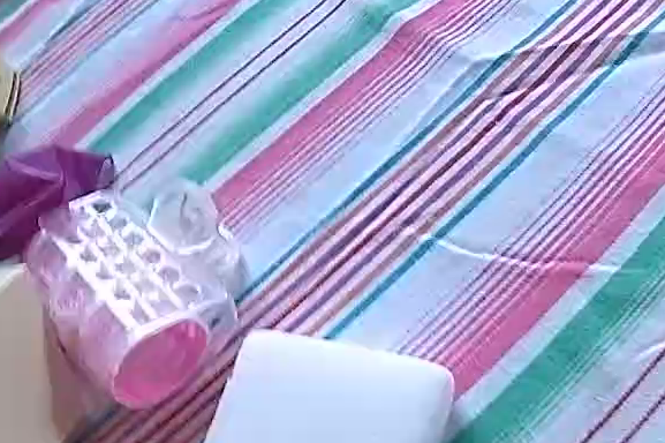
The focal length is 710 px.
Question: If someone looks at a mirrored copy of this photo, which side, left or right, should they search for the pink perforated cup located at (x=138, y=307)?
[A] right
[B] left
Answer: [A]

Question: For the longest reach from an image edge to the pink perforated cup located at (x=138, y=307), should the arm enter from the right or left edge?
[A] right
[B] left
Answer: [A]

